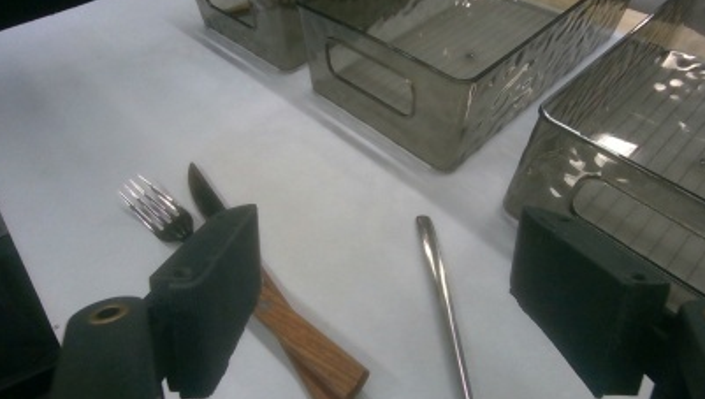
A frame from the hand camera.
Question: Which has more distance from the camera: the spot at (640, 225) or the spot at (116, 37)?
Answer: The spot at (116, 37).

Question: Which has more distance from the camera: the spot at (552, 145) or the spot at (81, 150)?
Answer: The spot at (81, 150).

Question: Which has more distance from the camera: the spot at (501, 278) or the spot at (544, 87)?
Answer: The spot at (544, 87).

Question: Please tell me the depth of the spot at (150, 139) as seen from the camera.
Answer: 305 mm.

